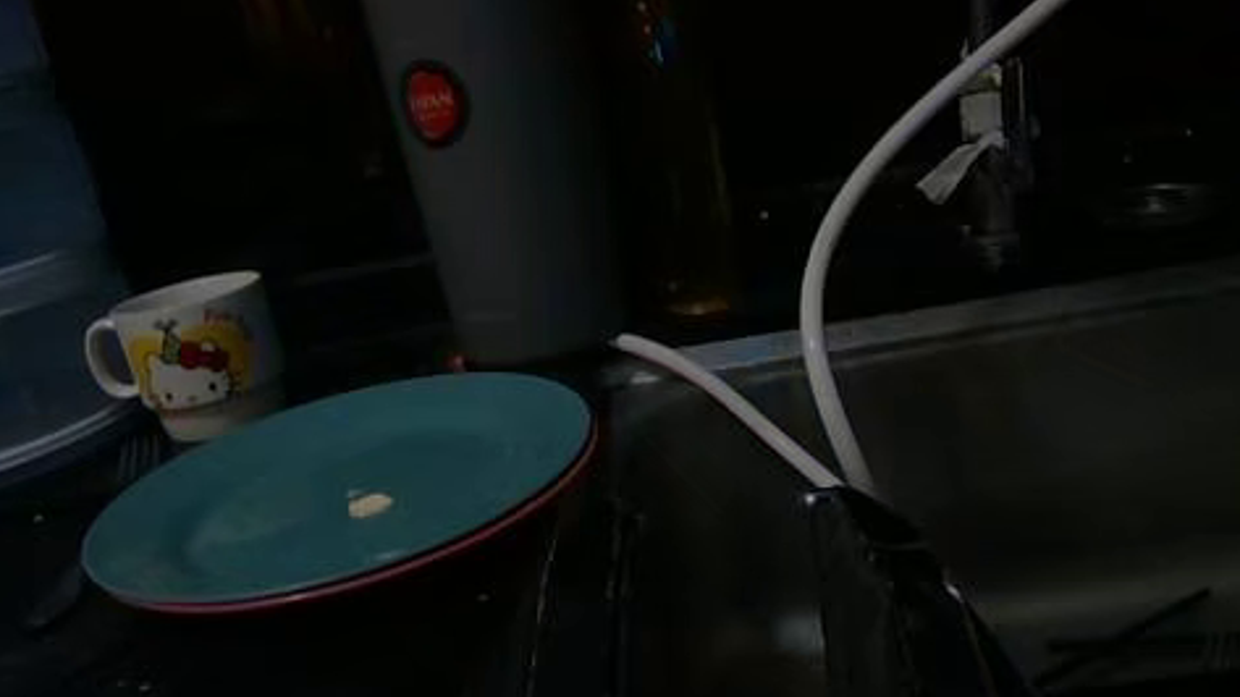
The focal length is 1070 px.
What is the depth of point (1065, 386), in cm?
65.4
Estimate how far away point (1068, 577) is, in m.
0.691
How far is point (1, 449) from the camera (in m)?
0.613
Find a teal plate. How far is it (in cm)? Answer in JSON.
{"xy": [342, 491], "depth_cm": 51.3}
